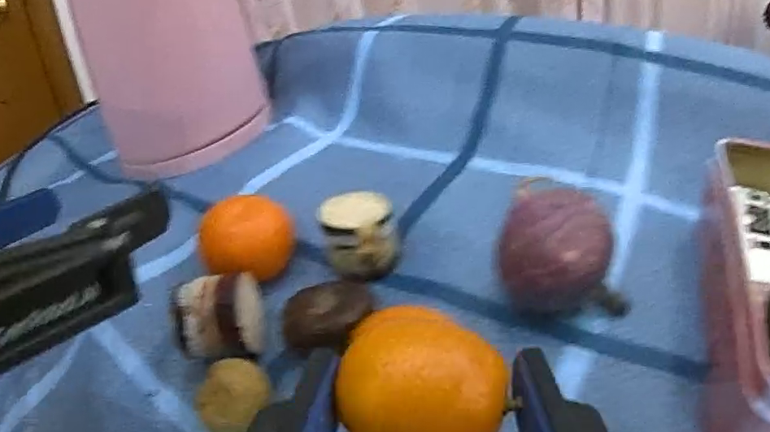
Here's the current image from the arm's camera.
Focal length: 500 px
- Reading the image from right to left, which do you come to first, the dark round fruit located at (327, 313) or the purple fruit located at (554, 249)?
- the purple fruit
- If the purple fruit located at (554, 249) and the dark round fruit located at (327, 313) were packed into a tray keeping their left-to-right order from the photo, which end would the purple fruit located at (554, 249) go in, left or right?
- right
